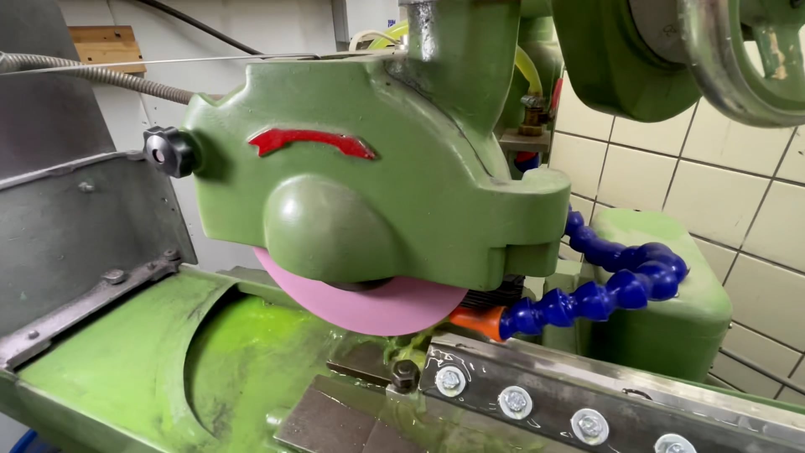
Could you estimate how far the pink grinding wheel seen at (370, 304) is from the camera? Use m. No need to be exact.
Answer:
0.42 metres
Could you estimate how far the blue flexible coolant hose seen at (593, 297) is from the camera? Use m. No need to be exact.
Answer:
0.35 metres
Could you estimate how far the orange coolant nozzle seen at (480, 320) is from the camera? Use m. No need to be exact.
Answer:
0.40 metres
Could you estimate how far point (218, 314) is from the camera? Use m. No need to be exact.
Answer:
0.58 metres
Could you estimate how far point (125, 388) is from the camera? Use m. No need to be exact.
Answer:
0.48 metres
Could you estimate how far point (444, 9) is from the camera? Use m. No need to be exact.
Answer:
0.31 metres
